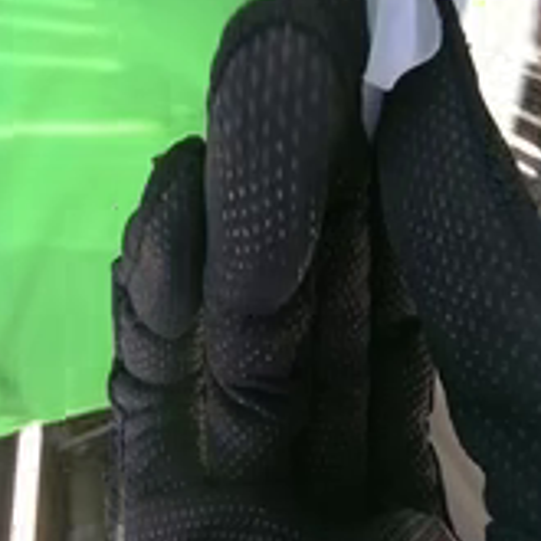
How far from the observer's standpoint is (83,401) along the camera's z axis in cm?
107.1

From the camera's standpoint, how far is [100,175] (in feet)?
3.195

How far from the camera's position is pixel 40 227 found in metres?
0.931

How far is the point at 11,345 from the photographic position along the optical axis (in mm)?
952

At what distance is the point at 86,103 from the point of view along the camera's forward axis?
92.0 centimetres

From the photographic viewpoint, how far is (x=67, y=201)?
0.948 metres

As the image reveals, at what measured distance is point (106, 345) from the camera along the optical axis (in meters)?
1.076

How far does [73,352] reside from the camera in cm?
103.4

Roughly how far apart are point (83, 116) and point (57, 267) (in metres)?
0.233

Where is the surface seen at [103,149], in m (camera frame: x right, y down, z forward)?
(-0.433, -0.178, 0.965)

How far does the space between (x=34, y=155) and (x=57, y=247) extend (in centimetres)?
14.0

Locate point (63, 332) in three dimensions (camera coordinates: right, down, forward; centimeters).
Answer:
(-55.9, 9.5, 101.3)

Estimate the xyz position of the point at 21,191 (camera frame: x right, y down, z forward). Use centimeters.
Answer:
(-59.8, -10.7, 89.5)

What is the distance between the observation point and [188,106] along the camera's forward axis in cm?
105.6
